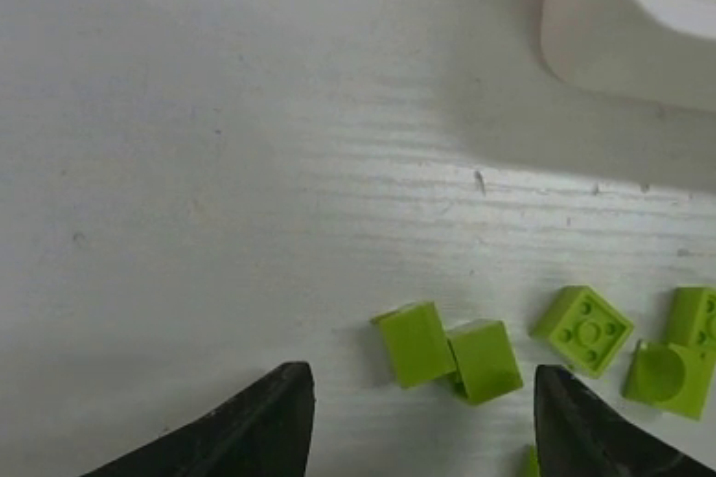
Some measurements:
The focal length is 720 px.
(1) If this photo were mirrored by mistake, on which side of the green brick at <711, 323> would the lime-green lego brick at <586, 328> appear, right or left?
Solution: Right
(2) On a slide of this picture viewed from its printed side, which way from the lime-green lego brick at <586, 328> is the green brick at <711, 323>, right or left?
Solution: Right
